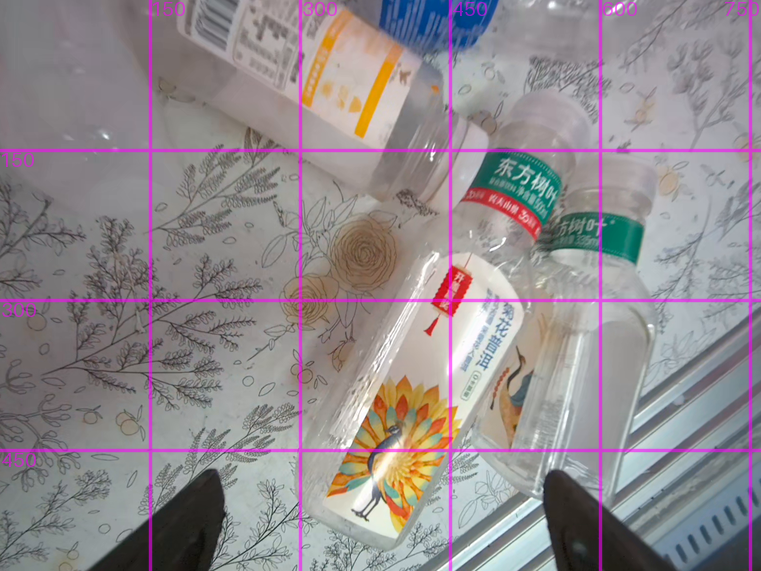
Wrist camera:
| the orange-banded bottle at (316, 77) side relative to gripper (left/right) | Left. |
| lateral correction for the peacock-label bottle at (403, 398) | 8 mm right. |
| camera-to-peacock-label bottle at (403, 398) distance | 135 mm. |
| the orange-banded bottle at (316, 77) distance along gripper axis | 83 mm. |
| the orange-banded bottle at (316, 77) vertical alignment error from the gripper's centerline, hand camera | 102 mm up. |
